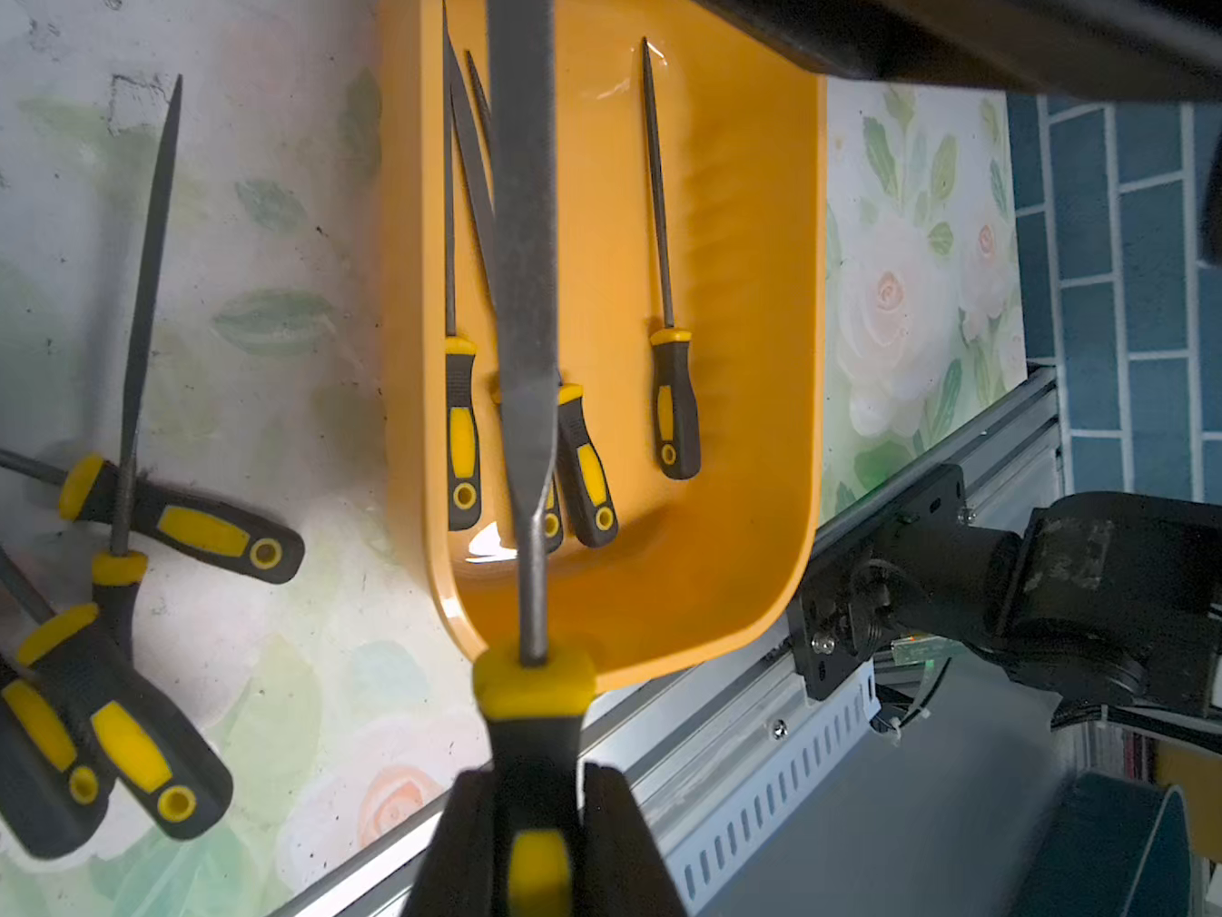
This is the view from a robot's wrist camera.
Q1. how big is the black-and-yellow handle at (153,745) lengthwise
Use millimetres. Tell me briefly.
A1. Taking its longest dimension, the black-and-yellow handle at (153,745) measures about 60 millimeters.

